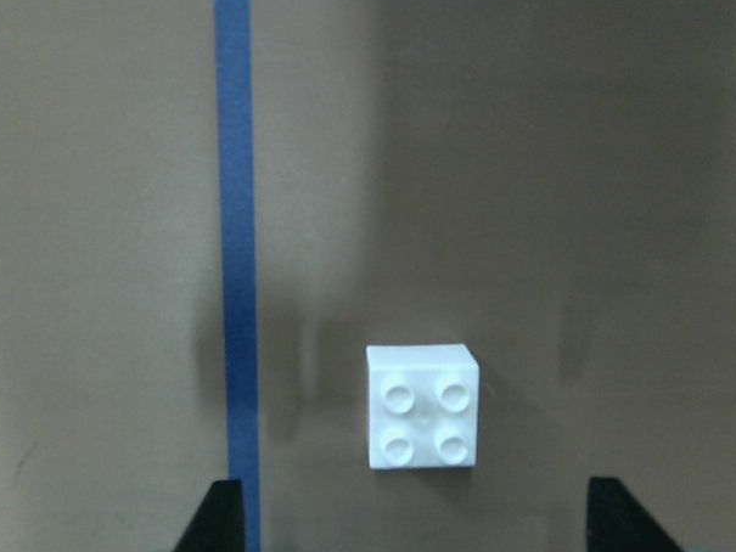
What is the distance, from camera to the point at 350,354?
17.9 cm

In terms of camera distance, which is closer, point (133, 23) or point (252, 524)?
point (133, 23)

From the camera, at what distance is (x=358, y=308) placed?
17.6cm

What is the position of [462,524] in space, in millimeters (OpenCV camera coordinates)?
(32, 85, 191)

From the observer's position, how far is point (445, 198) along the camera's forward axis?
0.559ft

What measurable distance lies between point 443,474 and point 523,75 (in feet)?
0.423

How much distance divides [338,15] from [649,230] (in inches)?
4.48

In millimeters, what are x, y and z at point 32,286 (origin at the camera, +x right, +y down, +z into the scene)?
(-100, 3, 169)

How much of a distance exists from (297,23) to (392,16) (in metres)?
0.027

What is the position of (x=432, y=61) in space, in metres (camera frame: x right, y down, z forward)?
(0.019, -0.062, 0.163)

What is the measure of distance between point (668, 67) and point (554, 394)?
0.106 metres

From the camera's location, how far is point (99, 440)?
0.179 meters

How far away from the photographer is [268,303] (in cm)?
17.4

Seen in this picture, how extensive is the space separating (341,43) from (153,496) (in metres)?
0.153

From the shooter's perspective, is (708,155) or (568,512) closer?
(708,155)

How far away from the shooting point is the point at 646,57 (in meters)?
0.164

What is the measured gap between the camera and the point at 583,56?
0.164m

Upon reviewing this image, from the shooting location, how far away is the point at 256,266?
172mm

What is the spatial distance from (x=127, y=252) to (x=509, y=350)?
122mm

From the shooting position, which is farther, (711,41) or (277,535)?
(277,535)

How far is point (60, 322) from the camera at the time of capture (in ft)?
0.562
